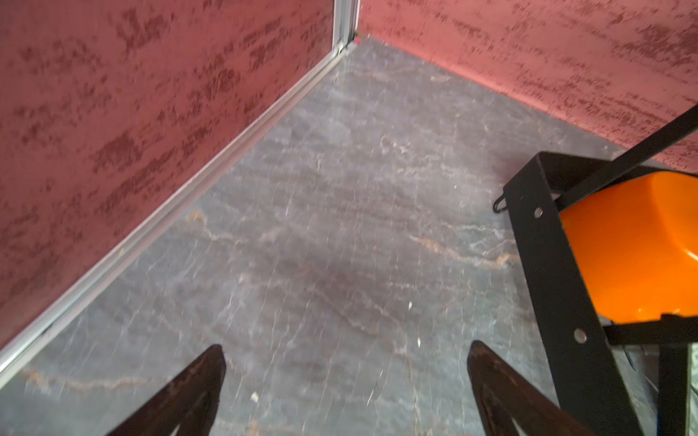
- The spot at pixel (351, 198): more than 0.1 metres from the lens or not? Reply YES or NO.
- YES.
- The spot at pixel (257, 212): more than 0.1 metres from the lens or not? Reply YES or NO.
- YES.
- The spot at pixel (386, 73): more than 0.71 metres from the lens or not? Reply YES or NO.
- NO.
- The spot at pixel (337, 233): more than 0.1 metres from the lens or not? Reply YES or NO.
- YES.
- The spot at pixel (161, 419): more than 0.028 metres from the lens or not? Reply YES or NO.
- YES.
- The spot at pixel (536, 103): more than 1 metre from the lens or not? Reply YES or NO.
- NO.
